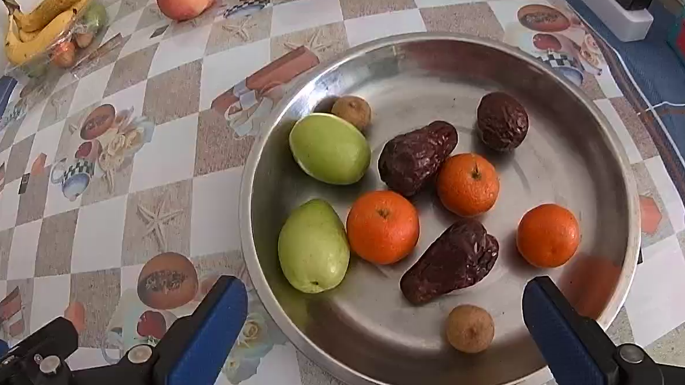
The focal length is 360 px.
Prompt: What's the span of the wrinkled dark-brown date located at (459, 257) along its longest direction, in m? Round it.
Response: Around 0.05 meters, longest side.

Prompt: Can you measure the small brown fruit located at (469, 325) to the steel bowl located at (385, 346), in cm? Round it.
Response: roughly 4 centimeters

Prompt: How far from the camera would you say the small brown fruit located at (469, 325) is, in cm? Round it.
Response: Estimated at 16 centimeters.

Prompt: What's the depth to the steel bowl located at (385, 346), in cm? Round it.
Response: The depth is 17 centimeters.

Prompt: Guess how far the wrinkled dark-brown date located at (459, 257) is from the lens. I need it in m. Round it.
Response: About 0.17 meters.

